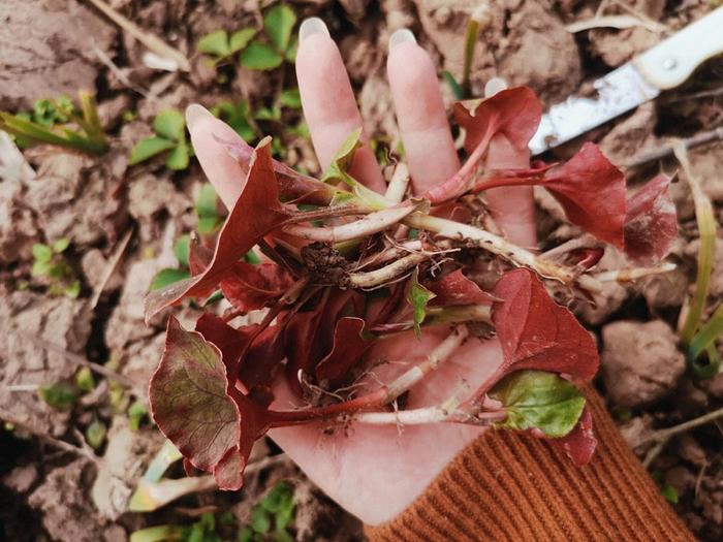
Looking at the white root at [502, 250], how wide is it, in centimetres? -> 0.6 centimeters
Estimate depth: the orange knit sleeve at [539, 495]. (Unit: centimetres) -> 36.5 centimeters
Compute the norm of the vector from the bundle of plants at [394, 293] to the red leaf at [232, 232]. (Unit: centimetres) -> 7.4 centimeters
